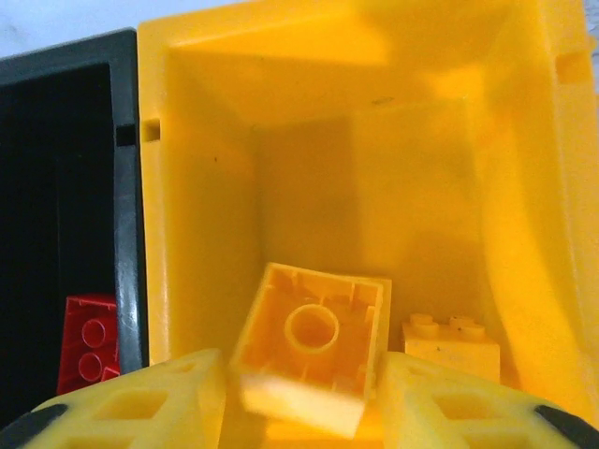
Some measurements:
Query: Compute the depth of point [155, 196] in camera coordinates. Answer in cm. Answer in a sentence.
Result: The distance between the lens and point [155, 196] is 10.9 centimetres.
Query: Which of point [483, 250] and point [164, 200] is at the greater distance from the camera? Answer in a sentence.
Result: Out of point [483, 250] and point [164, 200], the one further from the camera is point [483, 250].
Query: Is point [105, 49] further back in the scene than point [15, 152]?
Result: No
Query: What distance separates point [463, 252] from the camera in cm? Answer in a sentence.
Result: The camera is separated from point [463, 252] by 15.6 centimetres.
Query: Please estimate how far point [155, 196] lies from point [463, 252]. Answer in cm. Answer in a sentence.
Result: As the crow flies, point [155, 196] to point [463, 252] is 12.3 centimetres.
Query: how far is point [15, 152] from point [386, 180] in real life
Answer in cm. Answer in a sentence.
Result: The segment joining point [386, 180] and point [15, 152] has a length of 18.5 centimetres.
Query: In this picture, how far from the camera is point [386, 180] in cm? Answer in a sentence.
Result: The distance from the camera to point [386, 180] comes out to 16.8 centimetres.
